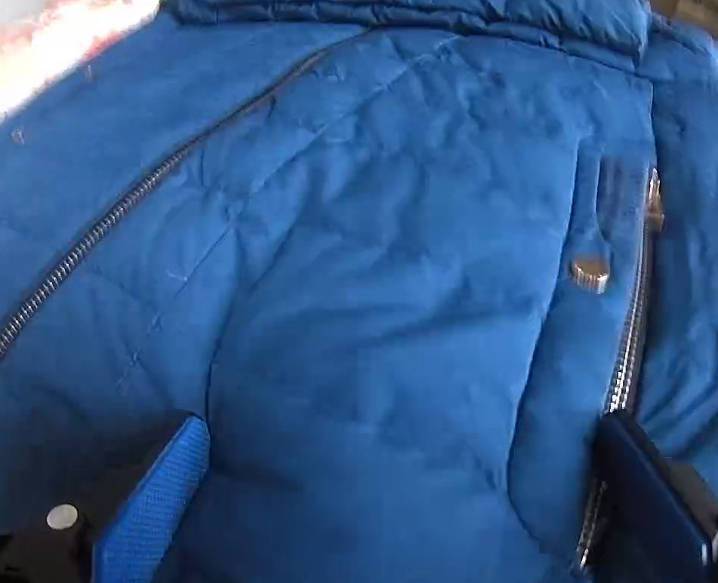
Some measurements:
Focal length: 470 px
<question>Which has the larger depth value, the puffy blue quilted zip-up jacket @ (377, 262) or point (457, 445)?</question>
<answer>The puffy blue quilted zip-up jacket @ (377, 262)</answer>
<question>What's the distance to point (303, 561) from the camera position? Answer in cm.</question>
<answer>8.9 cm</answer>
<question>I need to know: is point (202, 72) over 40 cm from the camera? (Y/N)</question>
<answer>N</answer>
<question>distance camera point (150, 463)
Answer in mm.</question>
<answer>84 mm</answer>
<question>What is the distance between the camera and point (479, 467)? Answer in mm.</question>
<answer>99 mm</answer>
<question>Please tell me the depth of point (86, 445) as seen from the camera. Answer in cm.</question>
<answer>10.8 cm</answer>
